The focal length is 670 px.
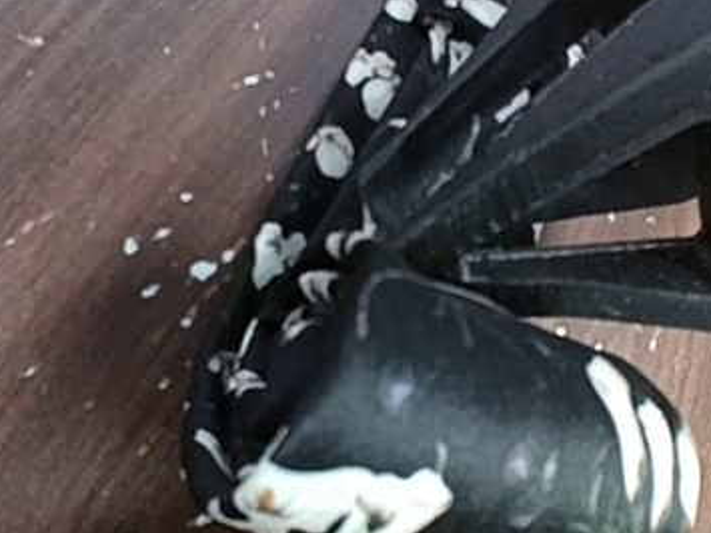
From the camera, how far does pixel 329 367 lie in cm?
7.2

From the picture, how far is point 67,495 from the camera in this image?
110 millimetres

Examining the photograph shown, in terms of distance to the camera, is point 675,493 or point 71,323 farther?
point 71,323

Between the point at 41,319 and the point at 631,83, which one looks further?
the point at 41,319

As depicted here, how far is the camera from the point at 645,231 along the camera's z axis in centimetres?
19.4

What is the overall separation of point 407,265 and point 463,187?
0.02 m

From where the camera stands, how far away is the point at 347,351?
7.3 cm

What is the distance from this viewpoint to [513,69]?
0.12m

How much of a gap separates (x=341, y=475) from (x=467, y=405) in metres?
0.02

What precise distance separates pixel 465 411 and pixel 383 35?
0.12 m

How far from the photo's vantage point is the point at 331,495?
7.1cm

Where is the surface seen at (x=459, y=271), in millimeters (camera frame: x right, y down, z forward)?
(17, 1, 110)

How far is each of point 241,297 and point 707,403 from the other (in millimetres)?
144

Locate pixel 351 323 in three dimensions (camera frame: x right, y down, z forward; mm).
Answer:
(0, 6, 75)

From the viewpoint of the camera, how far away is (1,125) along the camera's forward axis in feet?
0.41

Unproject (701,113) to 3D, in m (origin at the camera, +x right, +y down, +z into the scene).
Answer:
(0.046, -0.020, 0.080)

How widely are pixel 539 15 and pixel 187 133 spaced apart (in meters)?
0.08

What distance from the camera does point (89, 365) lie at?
4.70 inches

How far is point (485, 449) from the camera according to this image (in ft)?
0.25

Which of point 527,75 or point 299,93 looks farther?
point 299,93

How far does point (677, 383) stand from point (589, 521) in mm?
122

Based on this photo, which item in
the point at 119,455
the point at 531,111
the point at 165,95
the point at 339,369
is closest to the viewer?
the point at 339,369

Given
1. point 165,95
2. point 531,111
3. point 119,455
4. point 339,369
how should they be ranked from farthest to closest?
point 165,95
point 119,455
point 531,111
point 339,369
